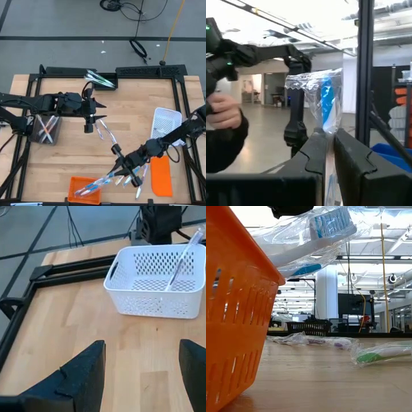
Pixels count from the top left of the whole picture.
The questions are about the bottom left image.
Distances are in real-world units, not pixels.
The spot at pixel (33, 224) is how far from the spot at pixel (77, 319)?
3.15m
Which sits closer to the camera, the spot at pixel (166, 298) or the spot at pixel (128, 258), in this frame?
The spot at pixel (166, 298)
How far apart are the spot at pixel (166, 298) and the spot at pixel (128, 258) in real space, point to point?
0.17m
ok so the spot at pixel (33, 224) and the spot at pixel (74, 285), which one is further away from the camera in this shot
The spot at pixel (33, 224)
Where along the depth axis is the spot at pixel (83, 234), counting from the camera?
2.67m
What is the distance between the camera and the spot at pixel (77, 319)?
0.54m
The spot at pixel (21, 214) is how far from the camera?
3.72m
